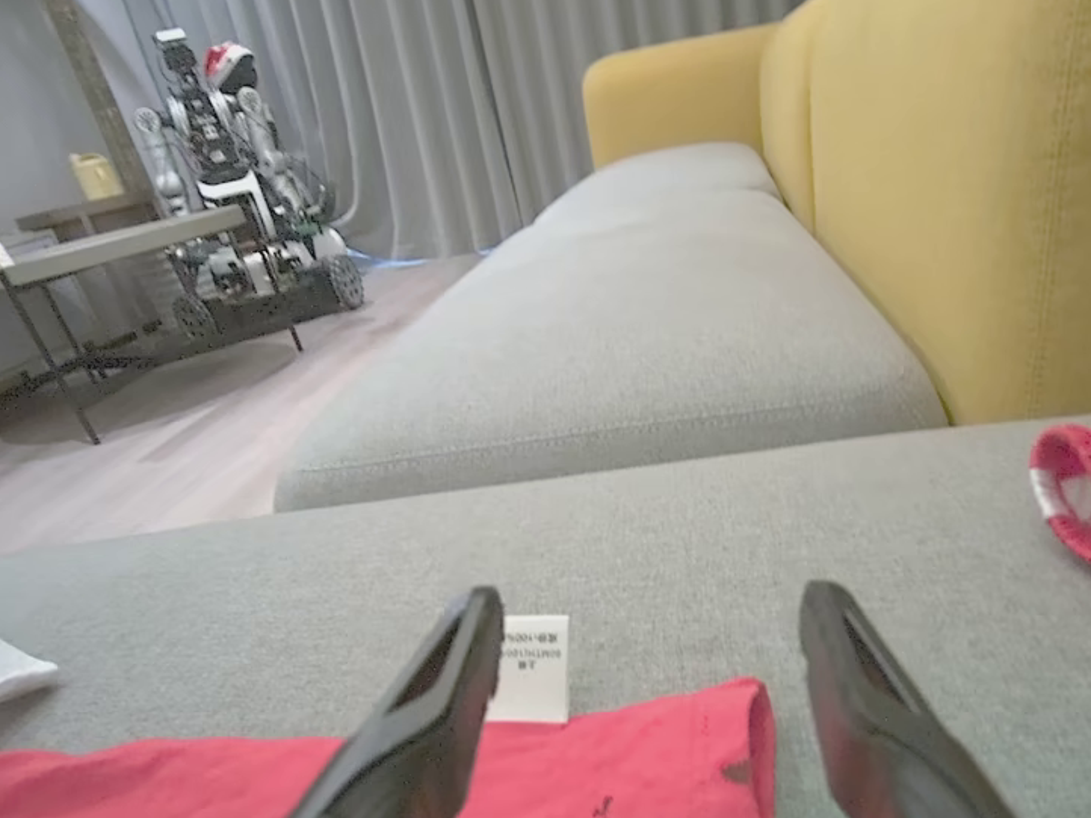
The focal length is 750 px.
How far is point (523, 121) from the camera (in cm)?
327.9
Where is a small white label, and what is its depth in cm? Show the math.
Position in the image: (534, 669)
Endpoints: (527, 721), (528, 615)
Apparent size = √((528 − 527)² + (721 − 615)²) = 106 px
True size ≈ 3.1 cm
Distance = focal length × true size ÷ apparent size = 750 × 3.1 ÷ 106 = 21.9 cm
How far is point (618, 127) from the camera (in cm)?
246.6
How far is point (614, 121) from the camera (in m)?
2.465
